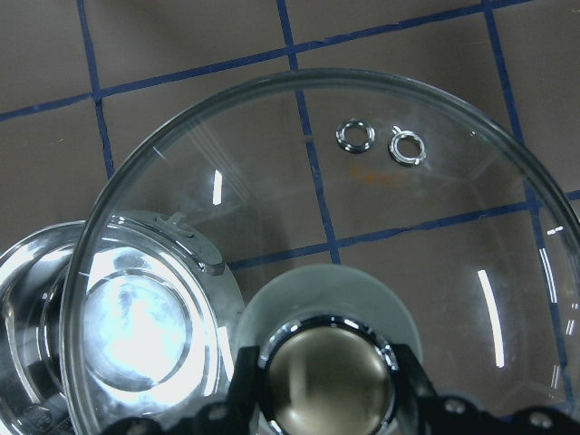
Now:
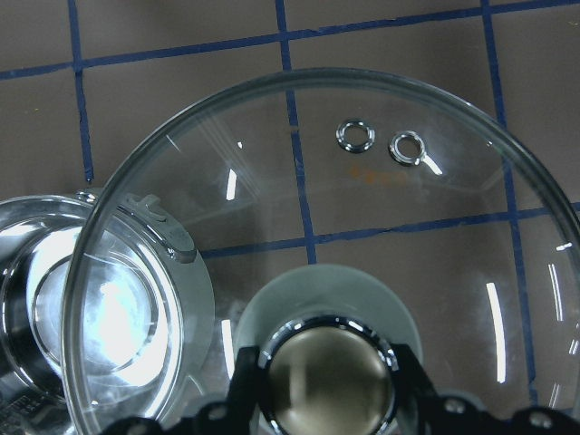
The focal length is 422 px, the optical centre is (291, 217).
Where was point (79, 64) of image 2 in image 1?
[98, 94]
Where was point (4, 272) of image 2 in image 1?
[44, 296]
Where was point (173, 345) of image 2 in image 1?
[211, 357]
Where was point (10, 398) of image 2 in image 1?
[59, 418]
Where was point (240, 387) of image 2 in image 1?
on the gripper
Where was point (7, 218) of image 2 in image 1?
[45, 246]
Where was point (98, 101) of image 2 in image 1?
[118, 128]
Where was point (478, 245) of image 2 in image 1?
[498, 236]
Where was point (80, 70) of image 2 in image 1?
[99, 99]
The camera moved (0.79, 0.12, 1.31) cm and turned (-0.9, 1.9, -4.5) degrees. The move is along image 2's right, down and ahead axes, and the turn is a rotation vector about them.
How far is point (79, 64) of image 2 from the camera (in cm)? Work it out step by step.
In image 1: (98, 94)
Lens distortion: small
Corrected for the turn = (98, 94) rotated by (0.9, -1.9, 4.5) degrees = (91, 69)
Shift in x = 91 - 79 = 12 px
Pixels from centre = 91 - 291 = -200 px
Depth = (focal length · move right - pixels from centre · move ahead) / shift = (422 · 0.79 - (-200) · 1.31) / 12 = (333.38 - (-262)) / 12 = 595.38 / 12 = 49.6 cm
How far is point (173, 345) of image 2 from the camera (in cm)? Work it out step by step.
In image 1: (211, 357)
Lens distortion: small
Corrected for the turn = (211, 357) rotated by (0.9, -1.9, 4.5) degrees = (186, 343)
Shift in x = 186 - 173 = 13 px
Pixels from centre = 186 - 291 = -105 px
Depth = (focal length · move right - pixels from centre · move ahead) / shift = (422 · 0.79 - (-105) · 1.31) / 13 = (333.38 - (-137.55)) / 13 = 470.93 / 13 = 36.2 cm
